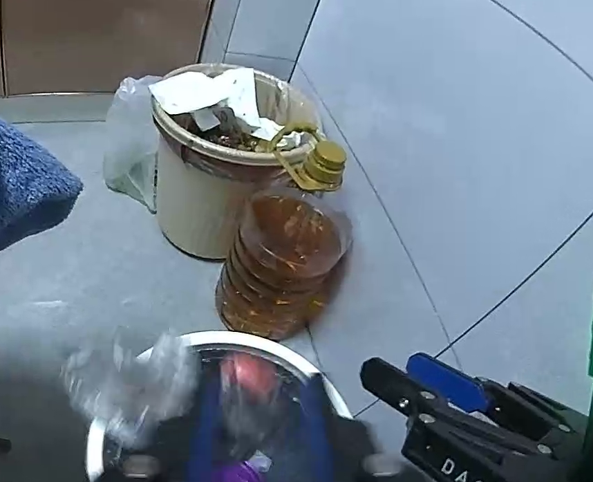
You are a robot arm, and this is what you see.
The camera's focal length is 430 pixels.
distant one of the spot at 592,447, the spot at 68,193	spot at 68,193
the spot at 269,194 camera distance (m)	0.60
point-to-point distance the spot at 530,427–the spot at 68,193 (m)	0.35
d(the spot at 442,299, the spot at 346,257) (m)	0.21
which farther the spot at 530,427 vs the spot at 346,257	spot at 346,257
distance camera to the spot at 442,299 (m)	0.45
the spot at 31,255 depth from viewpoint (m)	0.65
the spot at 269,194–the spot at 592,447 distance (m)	0.53
